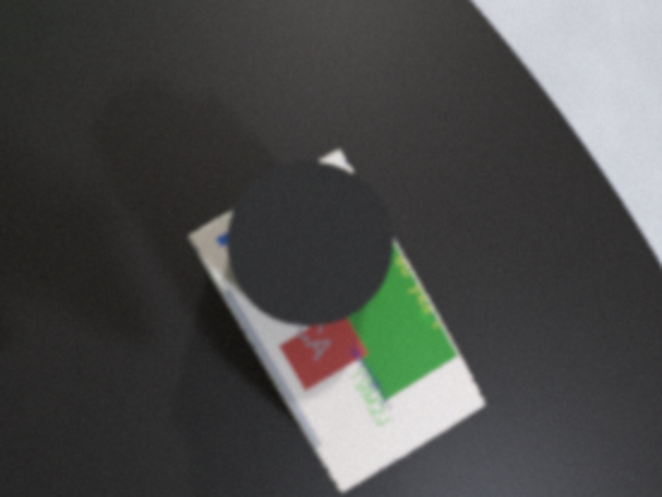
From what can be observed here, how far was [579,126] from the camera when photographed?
0.968 ft

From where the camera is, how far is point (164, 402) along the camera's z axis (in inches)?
10.16

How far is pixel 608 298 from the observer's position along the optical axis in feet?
0.933

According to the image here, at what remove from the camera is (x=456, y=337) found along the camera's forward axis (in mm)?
274

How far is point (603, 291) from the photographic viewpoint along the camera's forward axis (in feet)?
0.933

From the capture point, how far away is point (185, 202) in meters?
0.269

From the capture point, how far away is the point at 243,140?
274 millimetres

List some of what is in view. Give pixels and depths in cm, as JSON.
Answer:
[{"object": "box", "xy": [356, 366], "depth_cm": 18.3}, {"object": "cylinder", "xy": [310, 243], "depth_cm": 15.8}]
